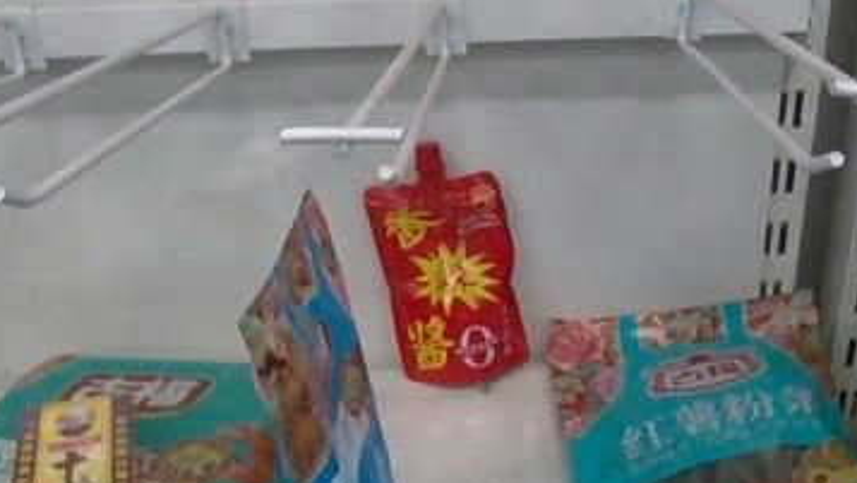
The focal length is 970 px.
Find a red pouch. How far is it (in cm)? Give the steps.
Pixel: (440, 227)
Edge pixels: (384, 278), (513, 248)
Size in the image = √((513 - 384)² + (278 - 248)²) = 132 px
Actual size ≈ 9.4 cm
Depth = focal length · actual size / size in the image = 970 · 9.4 / 132 = 69.1 cm
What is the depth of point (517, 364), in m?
0.72
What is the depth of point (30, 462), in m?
0.51
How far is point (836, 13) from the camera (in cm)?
65.5
